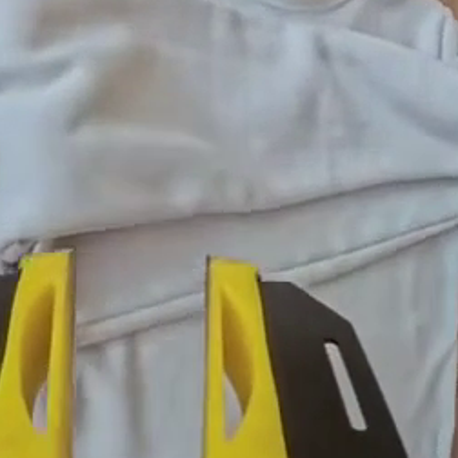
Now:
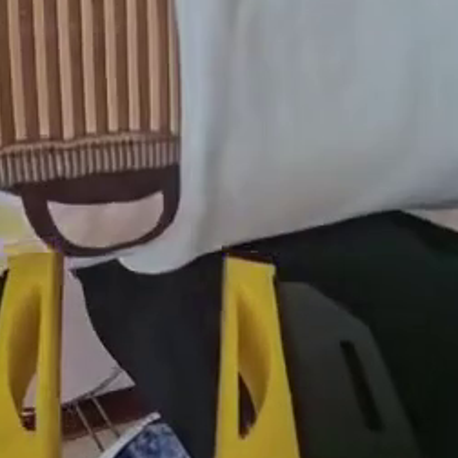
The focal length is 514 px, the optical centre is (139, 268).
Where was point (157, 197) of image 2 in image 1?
out of view
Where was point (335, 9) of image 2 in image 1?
out of view
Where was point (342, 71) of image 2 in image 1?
out of view
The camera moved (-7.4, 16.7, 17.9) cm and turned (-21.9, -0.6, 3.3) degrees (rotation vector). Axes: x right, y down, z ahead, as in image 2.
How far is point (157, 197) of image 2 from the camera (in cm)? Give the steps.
Match in image 1: out of view, so can't triangulate
Depth by eye ~ 23.0 cm
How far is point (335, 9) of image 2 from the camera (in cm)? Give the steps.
Match in image 1: out of view, so can't triangulate
Depth by eye ~ 22.0 cm
